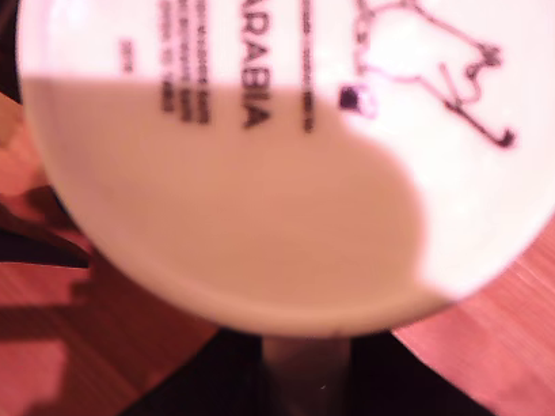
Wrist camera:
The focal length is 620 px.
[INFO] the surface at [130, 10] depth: 7.5 cm.
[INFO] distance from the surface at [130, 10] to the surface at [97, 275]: 26.8 cm.
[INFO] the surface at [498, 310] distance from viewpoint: 33.6 cm.
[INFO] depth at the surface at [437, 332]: 33.1 cm.
